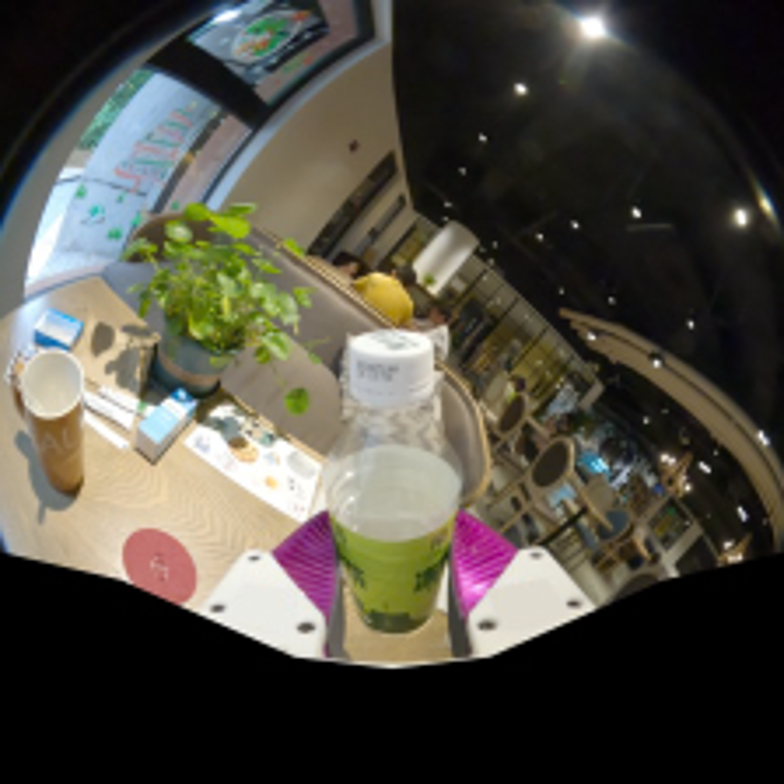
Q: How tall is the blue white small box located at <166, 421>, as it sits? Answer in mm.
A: 41 millimetres
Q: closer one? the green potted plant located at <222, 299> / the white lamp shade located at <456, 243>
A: The green potted plant
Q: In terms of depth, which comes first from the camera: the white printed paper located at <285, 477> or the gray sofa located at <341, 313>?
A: The white printed paper
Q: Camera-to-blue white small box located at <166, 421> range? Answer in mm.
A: 308 millimetres
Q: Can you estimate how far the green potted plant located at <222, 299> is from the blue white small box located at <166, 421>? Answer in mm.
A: 174 millimetres
